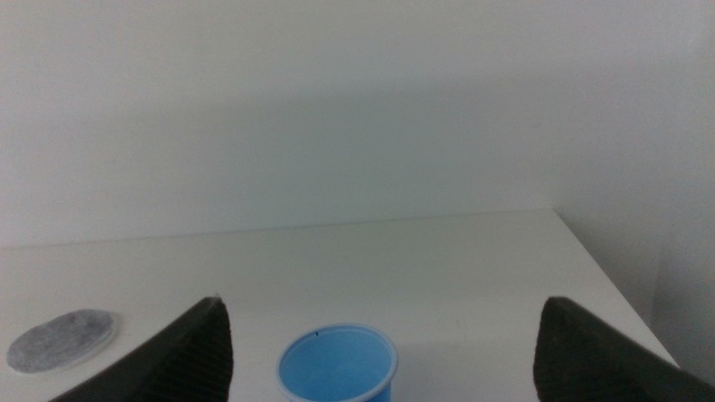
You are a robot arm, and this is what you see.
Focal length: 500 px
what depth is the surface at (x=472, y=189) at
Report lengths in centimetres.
65.7 centimetres.
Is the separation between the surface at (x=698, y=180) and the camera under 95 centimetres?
Yes.
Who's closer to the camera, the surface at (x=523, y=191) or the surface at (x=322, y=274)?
The surface at (x=322, y=274).
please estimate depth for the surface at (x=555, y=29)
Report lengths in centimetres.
58.0 centimetres.
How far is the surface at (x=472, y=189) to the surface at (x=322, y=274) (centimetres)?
23.4 centimetres.
